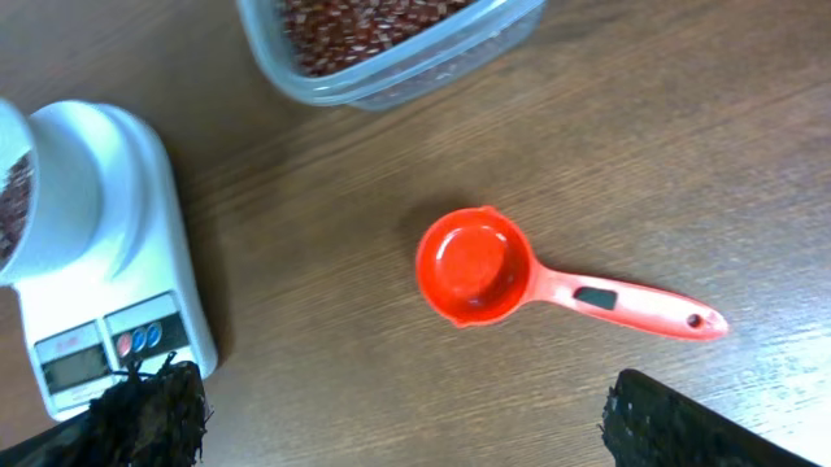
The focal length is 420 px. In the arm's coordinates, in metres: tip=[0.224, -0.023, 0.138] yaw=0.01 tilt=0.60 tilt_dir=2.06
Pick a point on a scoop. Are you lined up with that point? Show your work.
Scoop: pixel (483, 274)
Where the gripper would land, going straight down: (486, 324)
Error right in the picture ≈ -0.004 m
Error up in the picture ≈ 0.025 m
Picture right, in the arm's axes = (cos(yaw), sin(yaw)) = (cos(0.01), sin(0.01)) = (1.000, 0.010)
Picture up, in the arm's axes = (-sin(yaw), cos(yaw)) = (-0.010, 1.000)
Move = error right · picture right + error up · picture up = -0.004 · (1.000, 0.010) + 0.025 · (-0.010, 1.000) = (-0.004, 0.025) m
Goal = tip + move = (0.224, -0.023) + (-0.004, 0.025) = (0.220, 0.002) m
Distance to move = √((-0.004)² + 0.025²) = 0.025 m
Lined up (within 0.02 m)? 0.025 ≥ 0.02, so no
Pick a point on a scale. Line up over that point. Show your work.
Scale: pixel (111, 309)
Where the gripper would land, going straight down: (486, 324)
Error right in the picture ≈ -0.263 m
Error up in the picture ≈ -0.002 m
Picture right, in the arm's axes = (cos(yaw), sin(yaw)) = (cos(0.01), sin(0.01)) = (1.000, 0.010)
Picture up, in the arm's axes = (-sin(yaw), cos(yaw)) = (-0.010, 1.000)
Move = error right · picture right + error up · picture up = -0.263 · (1.000, 0.010) + (-0.002) · (-0.010, 1.000) = (-0.263, -0.005) m
Goal = tip + move = (0.224, -0.023) + (-0.263, -0.005) = (-0.039, -0.028) m
Distance to move = √((-0.263)² + (-0.005)²) = 0.263 m
Lined up before the move (within 0.02 m)? 0.263 ≥ 0.02, so no
